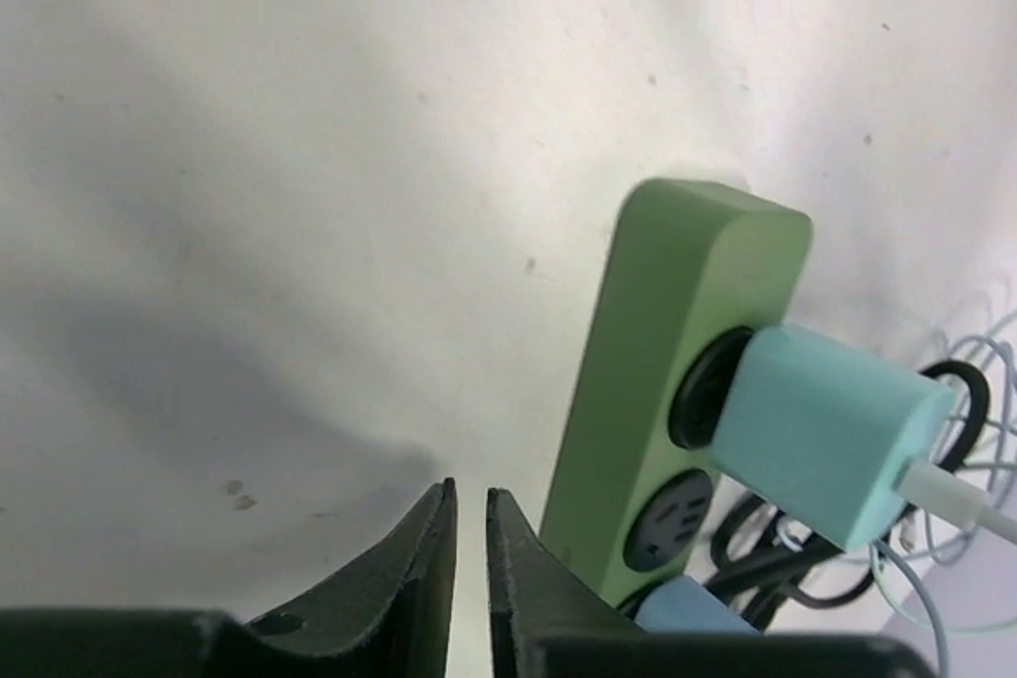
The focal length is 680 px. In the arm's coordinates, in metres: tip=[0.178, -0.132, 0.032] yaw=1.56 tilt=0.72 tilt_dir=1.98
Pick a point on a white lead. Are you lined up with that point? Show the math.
White lead: pixel (993, 524)
Spot straight below the gripper: (407, 443)
Offset right in the picture ≈ 0.083 m
Offset up in the picture ≈ 0.000 m
Picture right, in the arm's axes = (cos(yaw), sin(yaw)) = (cos(1.56), sin(1.56)) = (0.011, 1.000)
Picture up, in the arm's axes = (-sin(yaw), cos(yaw)) = (-1.000, 0.011)
Move = offset right × picture right + offset up × picture up = 0.083 × (0.011, 1.000) + 0.000 × (-1.000, 0.011) = (0.001, 0.083) m
New position = tip + move = (0.178, -0.132) + (0.001, 0.083) = (0.179, -0.049) m
Length of the move = √(0.001² + 0.083²) = 0.083 m
Lined up (within 0.02 m)? 0.083 ≥ 0.02, so no
